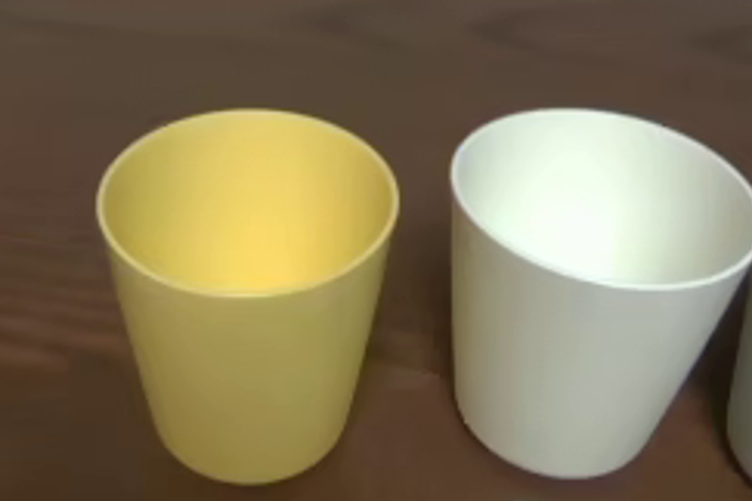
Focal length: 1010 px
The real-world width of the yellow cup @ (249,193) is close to 2.6 in.
